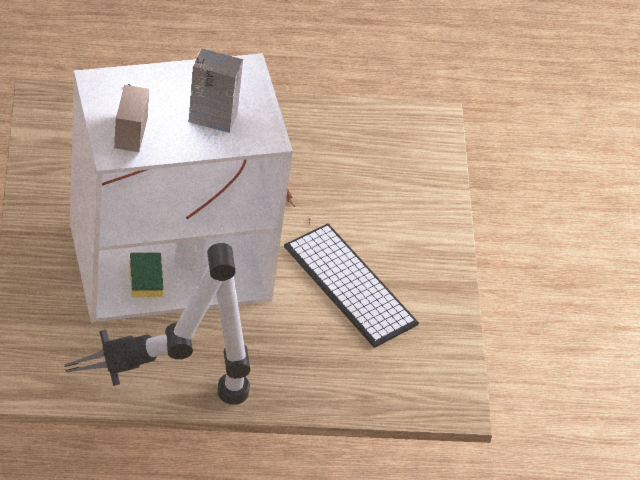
Work out how far the box at column 215, row 90 is from the camera's viewpoint.
Answer:
Seen from the camera, the box at column 215, row 90 lies at a depth of 4.63m.
Work out how far the sponge at column 146, row 274 is from the camera's viewpoint.
Answer:
Seen from the camera, the sponge at column 146, row 274 lies at a depth of 5.04m.
Work out how far the keyboard at column 351, row 285 is from the camera's viewpoint.
Answer:
Seen from the camera, the keyboard at column 351, row 285 lies at a depth of 5.12m.
